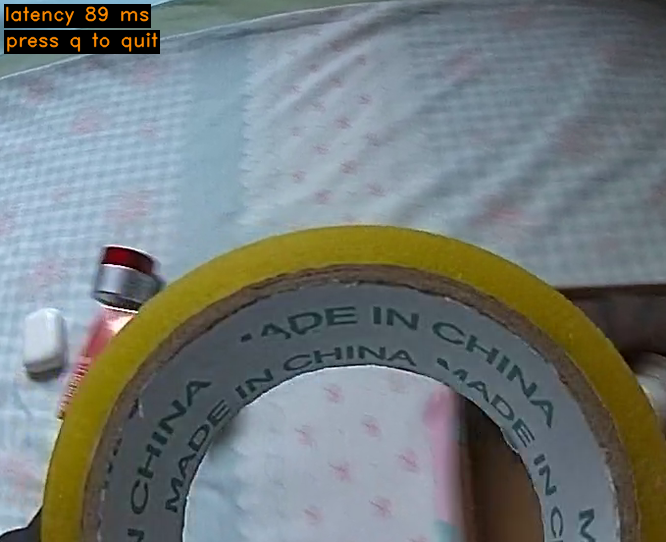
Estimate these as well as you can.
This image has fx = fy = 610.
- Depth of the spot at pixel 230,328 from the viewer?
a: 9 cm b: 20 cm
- a
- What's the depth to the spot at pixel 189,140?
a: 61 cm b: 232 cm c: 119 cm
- a
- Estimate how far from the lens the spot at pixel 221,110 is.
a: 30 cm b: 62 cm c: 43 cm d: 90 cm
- b
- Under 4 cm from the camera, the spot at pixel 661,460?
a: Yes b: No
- b
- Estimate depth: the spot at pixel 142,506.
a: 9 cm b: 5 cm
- a
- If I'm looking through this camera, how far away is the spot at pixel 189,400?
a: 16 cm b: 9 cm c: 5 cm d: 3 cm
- b
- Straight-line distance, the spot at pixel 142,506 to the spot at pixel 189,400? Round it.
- 2 cm
